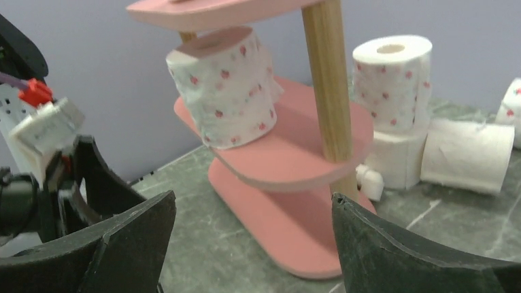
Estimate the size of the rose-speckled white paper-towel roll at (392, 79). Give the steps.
True size ≈ 14.6 cm
Opposite edges: (392, 36), (392, 130)
Size in pixels = 130 − 36 = 94 px
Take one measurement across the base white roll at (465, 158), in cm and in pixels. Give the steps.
True size ≈ 9.8 cm
Opposite edges: (460, 188), (473, 122)
Size in pixels = √((473 − 460)² + (188 − 122)²) = 67 px
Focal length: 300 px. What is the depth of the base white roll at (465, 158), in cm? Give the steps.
Depth = focal length × true size ÷ size in pixels = 300 × 9.8 ÷ 67 = 43.9 cm
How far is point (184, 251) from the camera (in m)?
0.516
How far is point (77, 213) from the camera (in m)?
0.248
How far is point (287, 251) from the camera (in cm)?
42.8
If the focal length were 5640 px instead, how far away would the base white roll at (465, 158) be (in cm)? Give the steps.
Depth = focal length × true size ÷ size in pixels = 5640 × 9.8 ÷ 67 = 825.0 cm
